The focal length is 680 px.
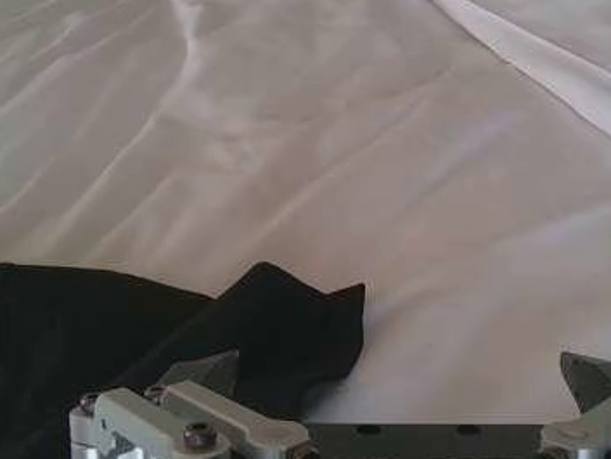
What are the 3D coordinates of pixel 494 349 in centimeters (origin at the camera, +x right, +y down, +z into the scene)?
(7.2, 4.5, 25.3)

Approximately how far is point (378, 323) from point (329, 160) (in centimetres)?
13.6

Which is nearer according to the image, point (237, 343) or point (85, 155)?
point (237, 343)

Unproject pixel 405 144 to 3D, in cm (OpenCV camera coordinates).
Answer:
(5.8, -4.8, 38.2)

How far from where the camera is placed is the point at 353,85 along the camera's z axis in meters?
0.476

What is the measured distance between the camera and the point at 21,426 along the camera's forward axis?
0.274m

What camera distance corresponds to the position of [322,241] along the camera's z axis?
330 millimetres

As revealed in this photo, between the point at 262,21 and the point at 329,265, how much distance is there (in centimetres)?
37.8

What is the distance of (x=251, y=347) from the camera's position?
267mm

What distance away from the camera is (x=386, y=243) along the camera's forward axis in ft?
1.042

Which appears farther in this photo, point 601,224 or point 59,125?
point 59,125

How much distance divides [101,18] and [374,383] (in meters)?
0.638

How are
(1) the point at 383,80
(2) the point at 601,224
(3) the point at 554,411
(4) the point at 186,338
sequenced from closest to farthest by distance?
1. (3) the point at 554,411
2. (4) the point at 186,338
3. (2) the point at 601,224
4. (1) the point at 383,80

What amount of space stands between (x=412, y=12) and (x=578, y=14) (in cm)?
17.7

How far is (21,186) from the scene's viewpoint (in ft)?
1.506

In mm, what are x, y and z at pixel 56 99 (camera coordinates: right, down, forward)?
(-200, -105, 563)

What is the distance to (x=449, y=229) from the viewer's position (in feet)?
1.036

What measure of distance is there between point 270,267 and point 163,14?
1.737ft

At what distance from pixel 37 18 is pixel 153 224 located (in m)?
0.528

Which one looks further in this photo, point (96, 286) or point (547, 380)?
point (96, 286)

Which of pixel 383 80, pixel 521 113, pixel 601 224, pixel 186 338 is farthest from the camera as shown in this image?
pixel 383 80

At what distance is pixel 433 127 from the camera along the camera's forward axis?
390 mm

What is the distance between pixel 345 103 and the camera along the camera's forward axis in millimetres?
453
